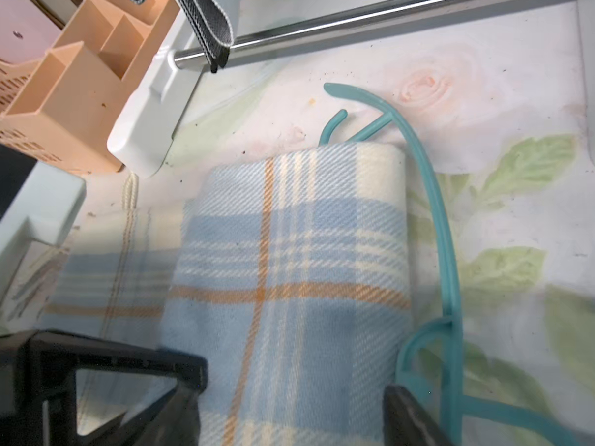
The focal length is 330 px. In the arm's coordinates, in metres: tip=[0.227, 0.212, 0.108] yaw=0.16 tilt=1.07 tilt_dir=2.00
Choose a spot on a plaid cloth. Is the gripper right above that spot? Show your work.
Plaid cloth: at (284, 270)
Going straight down, the gripper lands at: (346, 413)
Gap right in the picture ≈ -0.028 m
Gap up in the picture ≈ 0.064 m
Picture right, in the arm's axes = (cos(yaw), sin(yaw)) = (cos(0.16), sin(0.16)) = (0.987, 0.159)
Picture up, in the arm's axes = (-sin(yaw), cos(yaw)) = (-0.159, 0.987)
Move = gap right × picture right + gap up × picture up = -0.028 × (0.987, 0.159) + 0.064 × (-0.159, 0.987) = (-0.038, 0.059) m
Target = tip + move = (0.227, 0.212) + (-0.038, 0.059) = (0.189, 0.271) m
Length of the move = √((-0.038)² + 0.059²) = 0.070 m
Lined up (within 0.02 m)? 0.070 ≥ 0.02, so no
